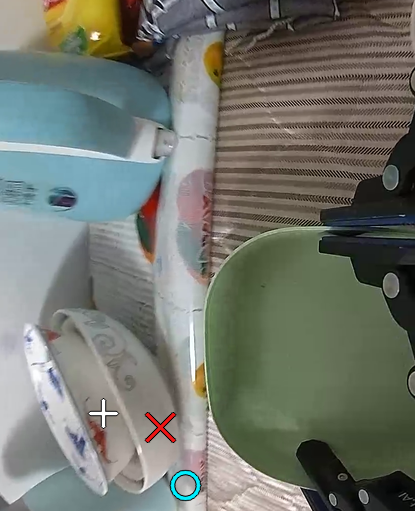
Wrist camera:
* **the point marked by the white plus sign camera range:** 213mm
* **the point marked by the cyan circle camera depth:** 278mm
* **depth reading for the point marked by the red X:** 226mm
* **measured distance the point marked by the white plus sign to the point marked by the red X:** 47mm
